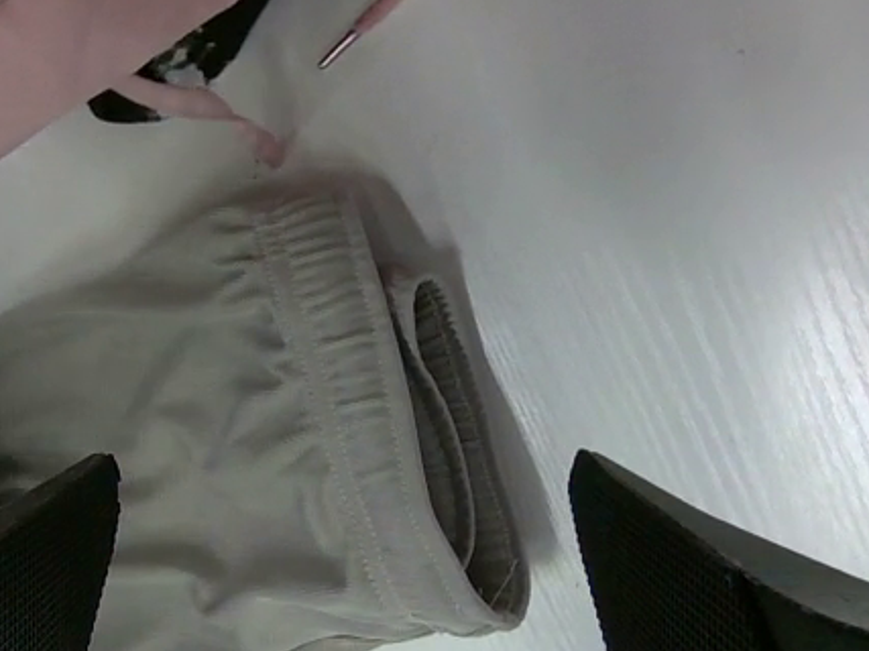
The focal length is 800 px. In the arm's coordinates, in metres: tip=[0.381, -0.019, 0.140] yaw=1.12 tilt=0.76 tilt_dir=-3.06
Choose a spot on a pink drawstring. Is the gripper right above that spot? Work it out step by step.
Pink drawstring: pixel (375, 13)
Where the gripper would land: (511, 341)
Offset right in the picture ≈ -0.047 m
Offset up in the picture ≈ 0.104 m
Picture right, in the arm's axes = (cos(yaw), sin(yaw)) = (cos(1.12), sin(1.12)) = (0.436, 0.900)
Picture up, in the arm's axes = (-sin(yaw), cos(yaw)) = (-0.900, 0.436)
Move = offset right · picture right + offset up · picture up = -0.047 · (0.436, 0.900) + 0.104 · (-0.900, 0.436) = (-0.114, 0.003) m
New position = tip + move = (0.381, -0.019) + (-0.114, 0.003) = (0.267, -0.016) m
Length of the move = √((-0.114)² + 0.003²) = 0.114 m
Lined up (within 0.02 m)? 0.114 ≥ 0.02, so no
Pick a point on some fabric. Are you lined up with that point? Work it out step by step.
Fabric: pixel (279, 393)
Where the gripper would land: (511, 341)
Offset right in the picture ≈ -0.071 m
Offset up in the picture ≈ -0.018 m
Picture right, in the arm's axes = (cos(yaw), sin(yaw)) = (cos(1.12), sin(1.12)) = (0.436, 0.900)
Picture up, in the arm's axes = (-sin(yaw), cos(yaw)) = (-0.900, 0.436)
Move = offset right · picture right + offset up · picture up = -0.071 · (0.436, 0.900) + (-0.018) · (-0.900, 0.436) = (-0.015, -0.072) m
New position = tip + move = (0.381, -0.019) + (-0.015, -0.072) = (0.366, -0.091) m
Length of the move = √((-0.015)² + (-0.072)²) = 0.074 m
Lined up (within 0.02 m)? 0.074 ≥ 0.02, so no
